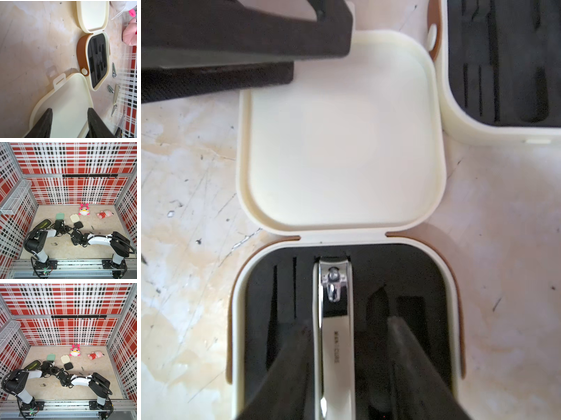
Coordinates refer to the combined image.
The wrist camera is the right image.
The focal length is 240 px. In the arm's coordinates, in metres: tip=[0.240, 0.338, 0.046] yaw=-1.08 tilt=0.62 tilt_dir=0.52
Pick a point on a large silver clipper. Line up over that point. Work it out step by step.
Large silver clipper: pixel (335, 349)
Spot straight below the gripper: (347, 326)
Offset right in the picture ~ -0.005 m
Offset up in the picture ~ -0.010 m
Picture right, in the arm's axes = (cos(yaw), sin(yaw)) = (cos(-1.08), sin(-1.08)) = (0.471, -0.882)
Picture up, in the arm's axes = (-sin(yaw), cos(yaw)) = (0.882, 0.471)
Move = offset right * picture right + offset up * picture up = -0.005 * (0.471, -0.882) + (-0.010) * (0.882, 0.471) = (-0.011, 0.000) m
New position = tip + move = (0.240, 0.338) + (-0.011, 0.000) = (0.229, 0.338) m
Length of the move = sqrt((-0.011)**2 + 0.000**2) = 0.011 m
Lined up before moving (within 0.02 m)? 0.011 < 0.02, so yes
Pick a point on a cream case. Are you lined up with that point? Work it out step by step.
Cream case: pixel (455, 309)
Spot straight below the gripper: (347, 326)
Offset right in the picture ~ 0.054 m
Offset up in the picture ~ 0.007 m
Picture right, in the arm's axes = (cos(yaw), sin(yaw)) = (cos(-1.08), sin(-1.08)) = (0.471, -0.882)
Picture up, in the arm's axes = (-sin(yaw), cos(yaw)) = (0.882, 0.471)
Move = offset right * picture right + offset up * picture up = 0.054 * (0.471, -0.882) + 0.007 * (0.882, 0.471) = (0.032, -0.044) m
New position = tip + move = (0.240, 0.338) + (0.032, -0.044) = (0.272, 0.294) m
Length of the move = sqrt(0.032**2 + (-0.044)**2) = 0.054 m
Lined up (within 0.02 m)? 0.054 >= 0.02, so no
